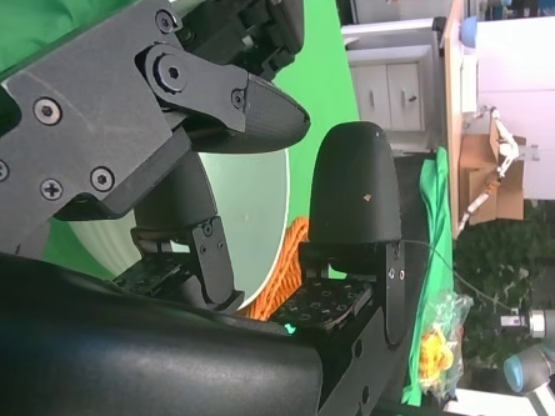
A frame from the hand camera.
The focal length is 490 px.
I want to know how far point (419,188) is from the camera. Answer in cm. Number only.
131
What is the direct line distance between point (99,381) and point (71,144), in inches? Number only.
2
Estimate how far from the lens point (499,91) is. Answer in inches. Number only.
89
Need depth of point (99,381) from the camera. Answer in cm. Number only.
7
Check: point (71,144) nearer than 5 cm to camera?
No.
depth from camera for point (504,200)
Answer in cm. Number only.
232
